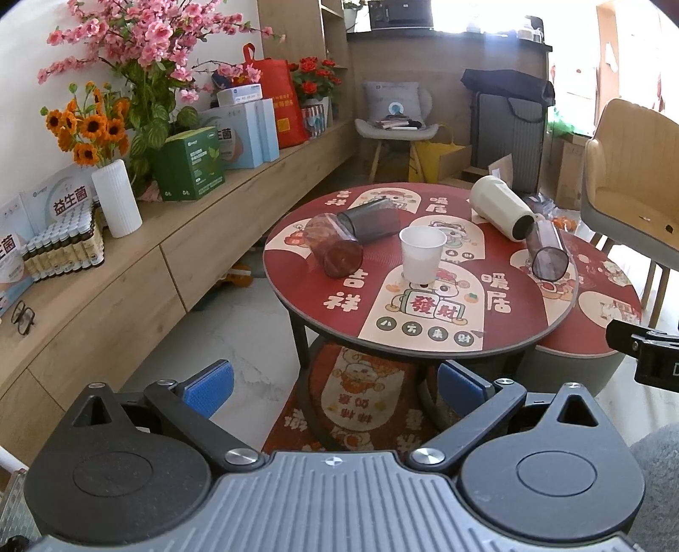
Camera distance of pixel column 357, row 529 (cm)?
About 4.0 cm
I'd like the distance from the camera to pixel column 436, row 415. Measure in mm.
About 691 mm
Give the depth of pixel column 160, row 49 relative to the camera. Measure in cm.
About 47.7 cm
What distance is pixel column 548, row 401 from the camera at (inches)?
About 3.1 in
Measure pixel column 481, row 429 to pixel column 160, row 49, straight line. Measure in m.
About 0.822 m
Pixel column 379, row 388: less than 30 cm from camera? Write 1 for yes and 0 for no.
0
